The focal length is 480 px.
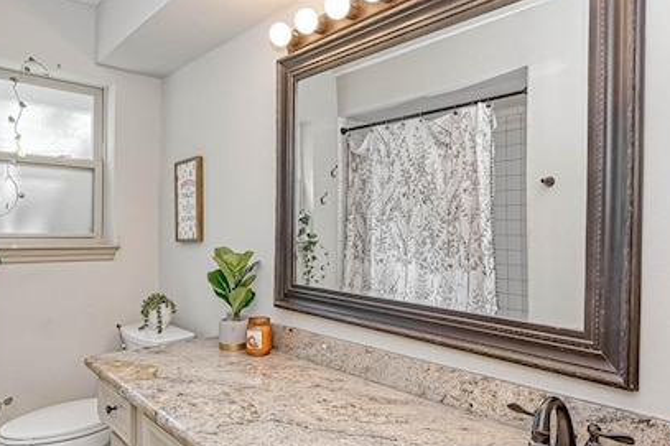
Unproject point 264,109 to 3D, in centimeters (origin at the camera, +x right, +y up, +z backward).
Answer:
(-29, 46, -194)

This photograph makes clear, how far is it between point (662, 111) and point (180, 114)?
218 cm

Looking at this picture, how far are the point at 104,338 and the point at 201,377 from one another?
1.30 meters

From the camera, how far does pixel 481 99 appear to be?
4.03ft

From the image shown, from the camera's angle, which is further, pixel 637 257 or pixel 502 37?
pixel 502 37

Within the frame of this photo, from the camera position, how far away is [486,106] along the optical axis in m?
1.22

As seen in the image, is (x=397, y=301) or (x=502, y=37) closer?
(x=502, y=37)

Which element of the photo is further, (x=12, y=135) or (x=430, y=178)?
(x=12, y=135)

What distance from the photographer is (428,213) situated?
4.40 feet

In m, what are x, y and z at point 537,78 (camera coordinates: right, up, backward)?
(0.46, 0.33, -1.11)

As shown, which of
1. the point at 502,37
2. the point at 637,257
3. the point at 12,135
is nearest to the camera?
the point at 637,257

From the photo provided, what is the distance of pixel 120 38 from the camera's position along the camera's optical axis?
85.1 inches

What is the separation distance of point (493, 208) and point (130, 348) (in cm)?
188

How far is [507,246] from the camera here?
1166mm

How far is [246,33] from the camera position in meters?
2.05

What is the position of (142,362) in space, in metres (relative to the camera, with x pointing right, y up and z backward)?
(-0.66, -0.48, -1.60)

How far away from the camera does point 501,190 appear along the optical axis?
3.88ft

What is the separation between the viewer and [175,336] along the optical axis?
2.22 meters

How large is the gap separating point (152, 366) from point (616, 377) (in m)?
1.33

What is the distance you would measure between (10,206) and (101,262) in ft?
1.60

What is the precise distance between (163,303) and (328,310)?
3.65 ft

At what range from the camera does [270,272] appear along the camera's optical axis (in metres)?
1.88

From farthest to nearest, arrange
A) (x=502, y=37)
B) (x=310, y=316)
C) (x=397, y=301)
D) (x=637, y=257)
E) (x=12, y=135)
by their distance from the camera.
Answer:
1. (x=12, y=135)
2. (x=310, y=316)
3. (x=397, y=301)
4. (x=502, y=37)
5. (x=637, y=257)
